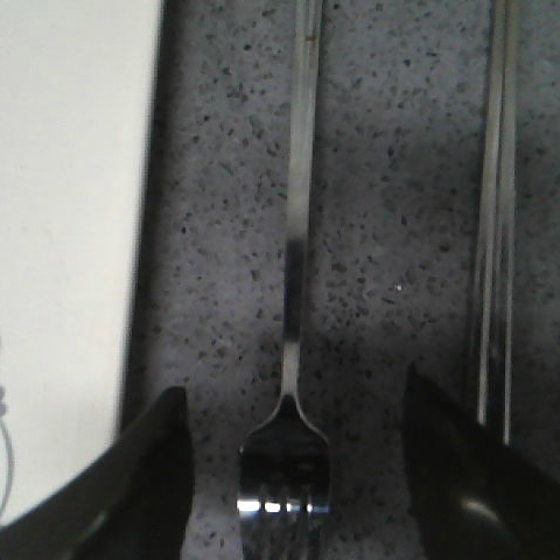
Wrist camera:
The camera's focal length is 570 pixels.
Do you know how far the fingertips are from the slim silver utensil @ (284,481)? Roughly is fine.
4 cm
